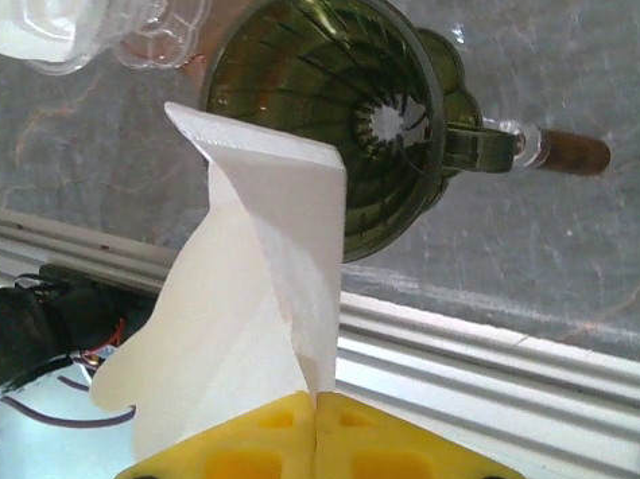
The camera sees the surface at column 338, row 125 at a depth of 26 cm.
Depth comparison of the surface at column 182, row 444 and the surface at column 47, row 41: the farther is the surface at column 47, row 41.
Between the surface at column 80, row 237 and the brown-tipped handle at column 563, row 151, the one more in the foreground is the brown-tipped handle at column 563, row 151.
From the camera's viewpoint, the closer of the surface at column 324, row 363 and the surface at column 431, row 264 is the surface at column 324, row 363.
